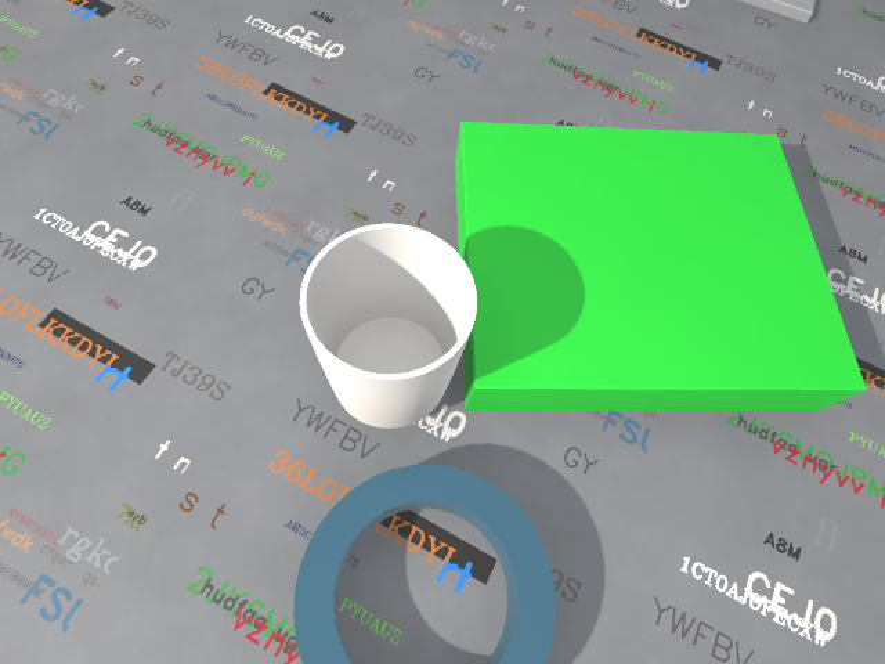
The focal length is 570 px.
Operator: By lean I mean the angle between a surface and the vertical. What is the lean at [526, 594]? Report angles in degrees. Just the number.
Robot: 89
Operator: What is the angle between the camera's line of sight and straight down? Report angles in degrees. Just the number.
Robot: 25
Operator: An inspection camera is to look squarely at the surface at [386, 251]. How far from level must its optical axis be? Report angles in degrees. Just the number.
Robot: 3
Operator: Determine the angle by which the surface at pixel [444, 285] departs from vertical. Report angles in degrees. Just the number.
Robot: 3
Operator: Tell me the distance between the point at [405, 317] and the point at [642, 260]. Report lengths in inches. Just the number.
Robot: 5
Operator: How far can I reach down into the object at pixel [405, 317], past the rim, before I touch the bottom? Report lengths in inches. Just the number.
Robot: 3
